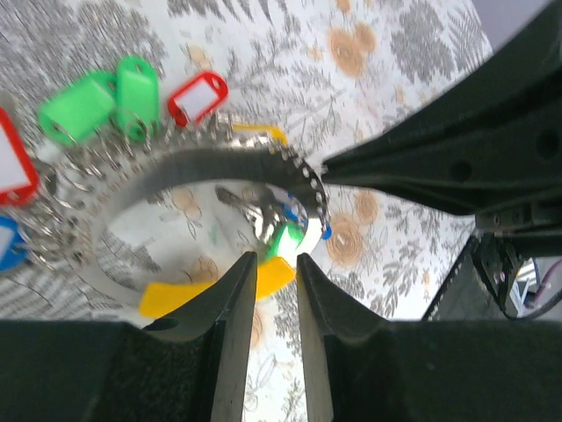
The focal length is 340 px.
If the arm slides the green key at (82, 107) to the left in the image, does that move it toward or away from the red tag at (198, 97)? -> Away from.
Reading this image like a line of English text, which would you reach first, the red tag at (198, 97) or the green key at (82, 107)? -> The green key.
